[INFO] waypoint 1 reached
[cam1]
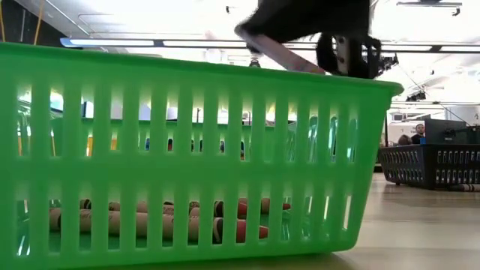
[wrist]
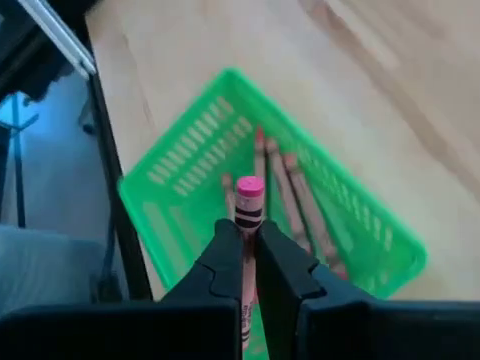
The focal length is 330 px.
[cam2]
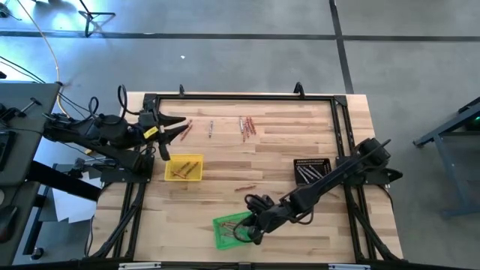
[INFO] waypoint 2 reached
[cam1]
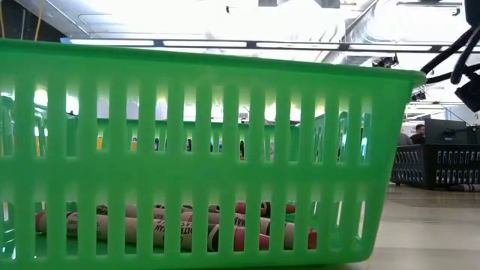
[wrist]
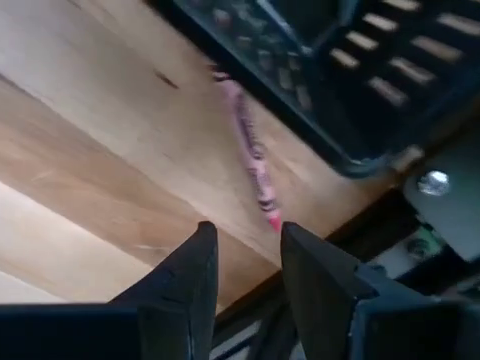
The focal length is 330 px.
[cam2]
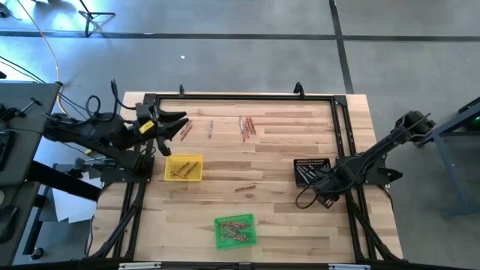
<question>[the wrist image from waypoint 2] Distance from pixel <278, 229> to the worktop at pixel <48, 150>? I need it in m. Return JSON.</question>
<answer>{"value_m": 0.108}</answer>
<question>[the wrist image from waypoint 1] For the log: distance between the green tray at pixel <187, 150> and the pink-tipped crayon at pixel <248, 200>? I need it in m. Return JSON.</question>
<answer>{"value_m": 0.133}</answer>
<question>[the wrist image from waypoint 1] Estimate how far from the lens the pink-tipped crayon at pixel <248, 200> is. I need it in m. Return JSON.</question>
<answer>{"value_m": 0.097}</answer>
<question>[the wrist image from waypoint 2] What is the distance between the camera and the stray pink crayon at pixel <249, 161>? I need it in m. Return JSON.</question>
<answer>{"value_m": 0.138}</answer>
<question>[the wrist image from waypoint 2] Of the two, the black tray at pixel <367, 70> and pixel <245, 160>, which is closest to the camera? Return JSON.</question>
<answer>{"value": "black tray at pixel <367, 70>"}</answer>
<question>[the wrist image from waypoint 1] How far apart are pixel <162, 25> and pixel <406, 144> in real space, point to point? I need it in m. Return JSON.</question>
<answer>{"value_m": 0.271}</answer>
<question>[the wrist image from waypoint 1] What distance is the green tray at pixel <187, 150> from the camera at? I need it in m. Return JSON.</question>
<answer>{"value_m": 0.222}</answer>
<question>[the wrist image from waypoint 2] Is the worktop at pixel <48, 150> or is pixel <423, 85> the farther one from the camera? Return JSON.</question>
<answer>{"value": "worktop at pixel <48, 150>"}</answer>
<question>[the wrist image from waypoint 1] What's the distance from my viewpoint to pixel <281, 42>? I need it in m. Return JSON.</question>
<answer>{"value_m": 0.259}</answer>
